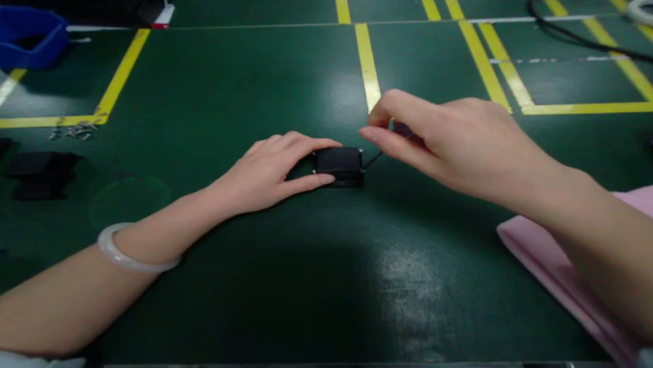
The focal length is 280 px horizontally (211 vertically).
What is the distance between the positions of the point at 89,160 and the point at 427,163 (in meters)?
0.393

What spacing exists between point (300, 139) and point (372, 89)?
0.591ft

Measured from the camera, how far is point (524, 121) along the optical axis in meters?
0.356

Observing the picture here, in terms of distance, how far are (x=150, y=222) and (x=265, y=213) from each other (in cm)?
10.2

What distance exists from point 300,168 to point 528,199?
221 mm

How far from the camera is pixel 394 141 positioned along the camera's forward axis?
17.9cm

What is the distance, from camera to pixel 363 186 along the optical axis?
0.312 metres

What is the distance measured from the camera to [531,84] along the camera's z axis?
1.279 ft

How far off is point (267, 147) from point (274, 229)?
112 mm

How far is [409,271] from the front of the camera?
0.919 ft

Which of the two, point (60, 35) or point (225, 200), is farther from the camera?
point (60, 35)

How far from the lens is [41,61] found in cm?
41.0

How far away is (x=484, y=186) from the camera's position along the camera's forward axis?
0.525 ft

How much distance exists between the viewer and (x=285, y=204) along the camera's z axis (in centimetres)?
29.4

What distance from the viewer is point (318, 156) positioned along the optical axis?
0.294 m

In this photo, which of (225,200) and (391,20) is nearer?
(225,200)

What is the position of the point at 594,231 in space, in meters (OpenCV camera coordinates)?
(0.153, 0.036, 0.161)

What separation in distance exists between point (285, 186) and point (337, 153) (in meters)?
0.072

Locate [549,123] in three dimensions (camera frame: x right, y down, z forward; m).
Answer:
(0.287, -0.105, 0.356)

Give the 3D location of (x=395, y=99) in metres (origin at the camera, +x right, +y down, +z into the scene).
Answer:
(0.040, -0.067, 0.160)
